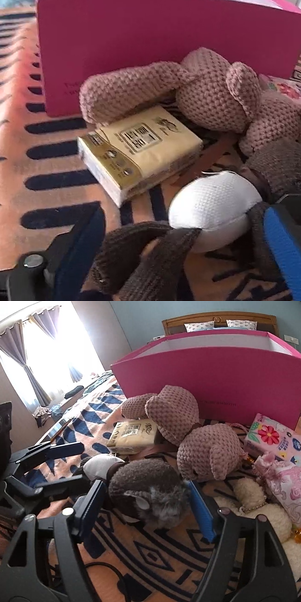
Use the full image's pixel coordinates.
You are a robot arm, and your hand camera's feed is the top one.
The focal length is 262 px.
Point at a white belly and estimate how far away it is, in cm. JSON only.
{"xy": [214, 214], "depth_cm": 11.6}
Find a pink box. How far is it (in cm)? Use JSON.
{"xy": [167, 44], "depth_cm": 21.1}
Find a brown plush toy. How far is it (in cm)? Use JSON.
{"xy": [282, 163], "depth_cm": 14.3}
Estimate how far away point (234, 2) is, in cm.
20.6
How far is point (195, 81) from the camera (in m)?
0.184
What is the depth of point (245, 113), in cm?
18.9
